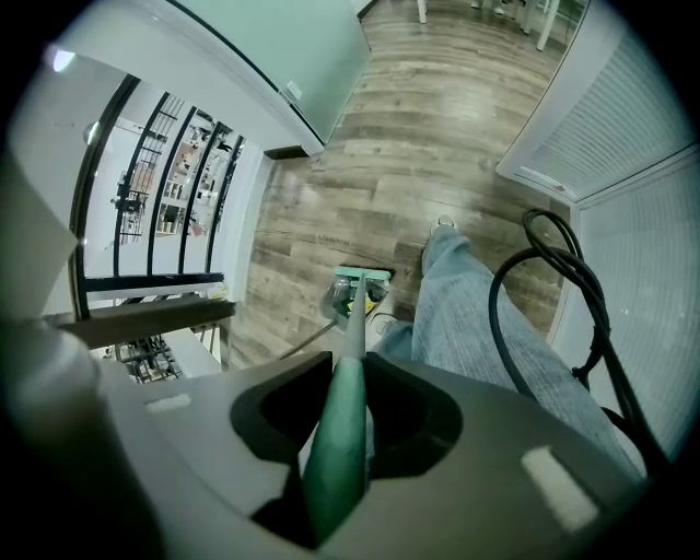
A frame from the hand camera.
(1) How much farther from the camera is the surface at (232,307) than the surface at (282,224)? No need to be exact.
Solution: 6 inches
(2) Does the camera see the surface at (238,354) at a greater distance than the surface at (319,273)? Write 1 for yes and 0 for no.
Solution: 1
(3) So how far away from us is the surface at (306,289) in this picture? No need to be exact.
Solution: 34 inches
(4) the depth at the surface at (289,291)? No need to be exact.
Solution: 36 inches
(5) please estimate depth for the surface at (296,249)
No need to be exact.
Solution: 35 inches
(6) Q: distance between the surface at (306,289) and the surface at (282,224)? No need to be exact.
Solution: 16 inches
